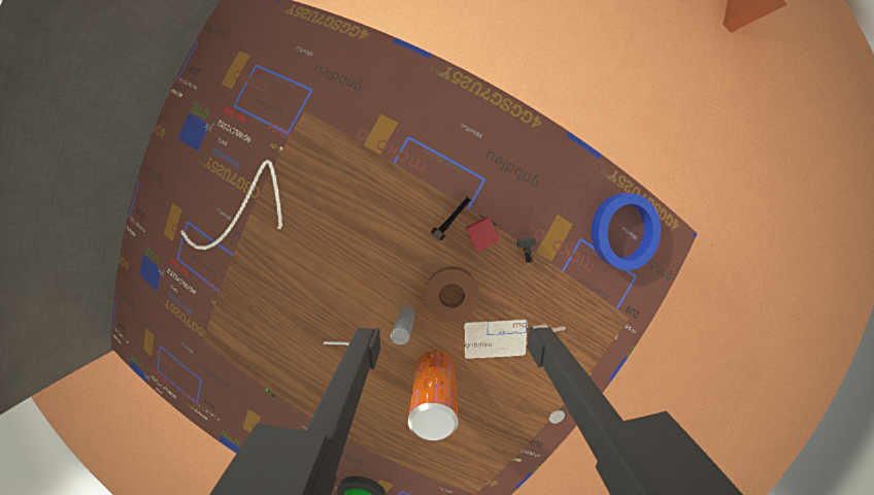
How far does the spot at [561, 191] sit from the gripper fingertips? A rough figure will do. Write numbers in words.
Thirty-four centimetres.
Before approaching the cube, how far must I move horizontally and vertically to be lined up? A rough figure will do. Write numbers in words.
Right by five centimetres and up by one centimetre.
How far sideways, vertically and forward or back is the driver bit from the tool tip? A rough figure will do. Write numbers in words.
Left by fifteen centimetres, down by fifteen centimetres and forward by twenty-nine centimetres.
The card, left or right of the fingertips, and how much? A rough figure will do. Write numbers in words.
Right by eight centimetres.
